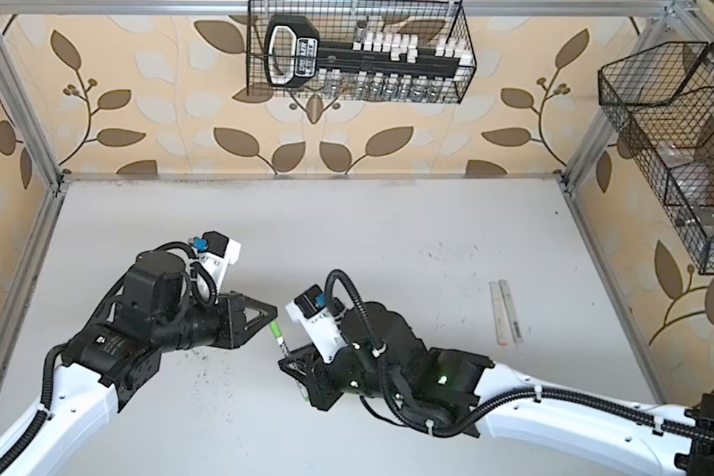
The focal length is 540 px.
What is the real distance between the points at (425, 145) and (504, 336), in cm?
45.5
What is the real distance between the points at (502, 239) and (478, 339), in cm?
25.8
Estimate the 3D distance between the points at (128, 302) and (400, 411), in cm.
32.0
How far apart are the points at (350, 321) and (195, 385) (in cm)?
42.1
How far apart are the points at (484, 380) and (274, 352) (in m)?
0.293
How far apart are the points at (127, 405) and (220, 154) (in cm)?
75.5
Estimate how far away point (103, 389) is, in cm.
52.7
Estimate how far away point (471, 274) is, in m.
1.068
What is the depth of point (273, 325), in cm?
75.3
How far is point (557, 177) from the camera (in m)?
1.264
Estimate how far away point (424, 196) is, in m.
1.218
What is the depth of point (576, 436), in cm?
48.8
